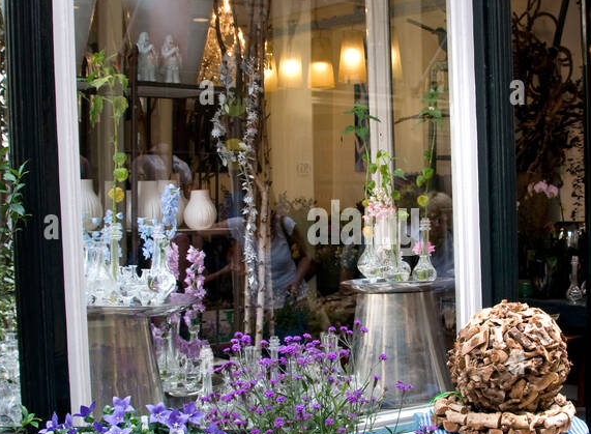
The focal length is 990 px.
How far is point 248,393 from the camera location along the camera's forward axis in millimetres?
3665

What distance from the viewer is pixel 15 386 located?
154 inches

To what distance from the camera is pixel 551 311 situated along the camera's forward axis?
282 inches

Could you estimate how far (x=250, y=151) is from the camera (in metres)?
5.05

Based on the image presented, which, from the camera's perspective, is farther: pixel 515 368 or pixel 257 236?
pixel 257 236

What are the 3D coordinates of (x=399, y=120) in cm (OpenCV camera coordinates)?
(54, -49, 513)

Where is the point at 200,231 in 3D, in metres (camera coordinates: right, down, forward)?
(-0.45, 0.07, 4.78)

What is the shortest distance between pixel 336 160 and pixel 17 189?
2136 millimetres

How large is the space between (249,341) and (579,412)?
3492 mm

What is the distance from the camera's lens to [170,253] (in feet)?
15.0

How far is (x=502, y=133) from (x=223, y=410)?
2.01 meters

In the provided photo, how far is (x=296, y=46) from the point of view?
212 inches

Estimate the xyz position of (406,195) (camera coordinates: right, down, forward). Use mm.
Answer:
(569, -110, 5075)

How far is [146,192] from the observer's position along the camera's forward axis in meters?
4.55

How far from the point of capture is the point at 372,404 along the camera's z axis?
3.90 meters

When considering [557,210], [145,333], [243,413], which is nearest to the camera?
[243,413]

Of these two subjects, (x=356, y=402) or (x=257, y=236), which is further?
(x=257, y=236)

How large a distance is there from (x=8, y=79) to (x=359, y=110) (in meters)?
2.13

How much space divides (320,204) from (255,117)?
555 mm

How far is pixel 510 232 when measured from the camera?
188 inches

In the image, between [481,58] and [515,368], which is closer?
[515,368]

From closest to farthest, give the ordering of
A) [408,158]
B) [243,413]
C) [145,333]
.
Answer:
[243,413] → [145,333] → [408,158]

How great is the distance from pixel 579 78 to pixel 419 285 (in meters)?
3.56
